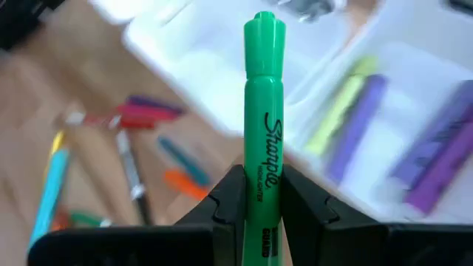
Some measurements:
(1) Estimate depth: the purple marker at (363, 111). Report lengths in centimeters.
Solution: 22.8 cm.
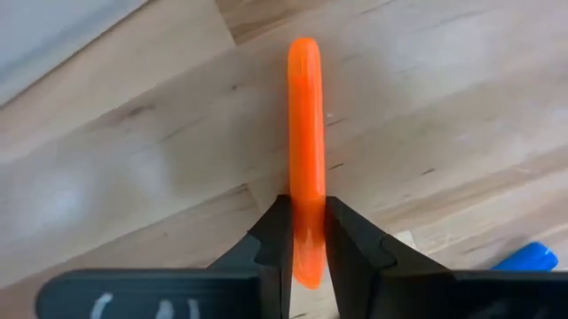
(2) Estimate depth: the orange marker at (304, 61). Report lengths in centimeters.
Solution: 8.3 cm.
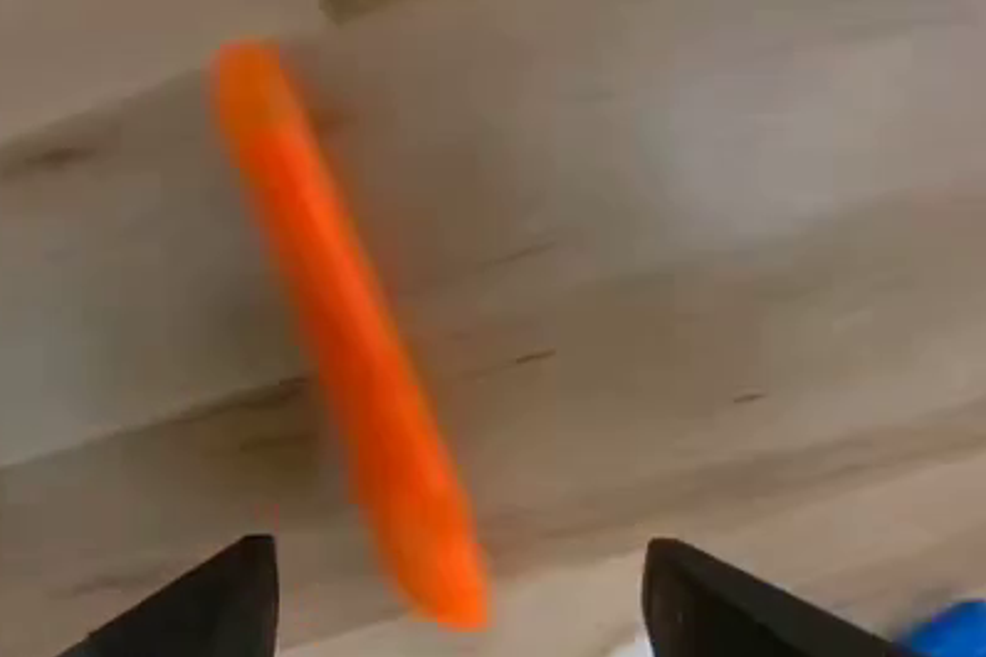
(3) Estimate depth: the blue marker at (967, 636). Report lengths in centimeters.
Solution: 13.1 cm.
